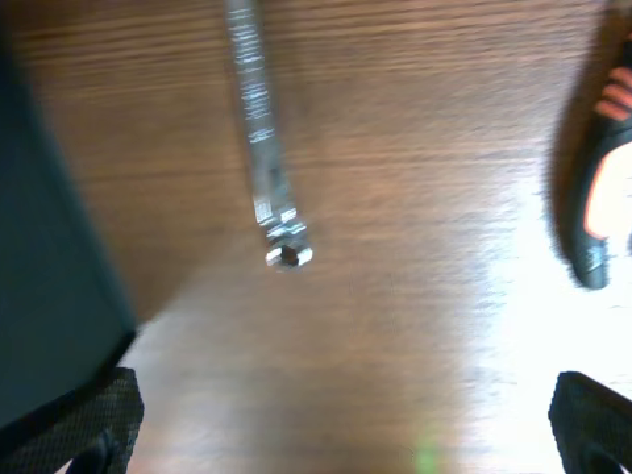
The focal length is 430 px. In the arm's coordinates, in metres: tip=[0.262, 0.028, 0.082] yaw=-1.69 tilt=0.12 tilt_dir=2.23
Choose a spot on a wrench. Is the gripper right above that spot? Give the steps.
Wrench: at (277, 216)
Where the gripper would land: (365, 213)
Error right in the picture ≈ -0.036 m
Error up in the picture ≈ -0.003 m
Picture right, in the arm's axes = (cos(yaw), sin(yaw)) = (cos(-1.69), sin(-1.69)) = (-0.119, -0.993)
Picture up, in the arm's axes = (-sin(yaw), cos(yaw)) = (0.993, -0.119)
Move = error right · picture right + error up · picture up = -0.036 · (-0.119, -0.993) + (-0.003) · (0.993, -0.119) = (0.001, 0.036) m
Target = tip + move = (0.262, 0.028) + (0.001, 0.036) = (0.263, 0.064) m
Length of the move = √(0.001² + 0.036²) = 0.036 m
Lined up (within 0.02 m)? 0.036 ≥ 0.02, so no
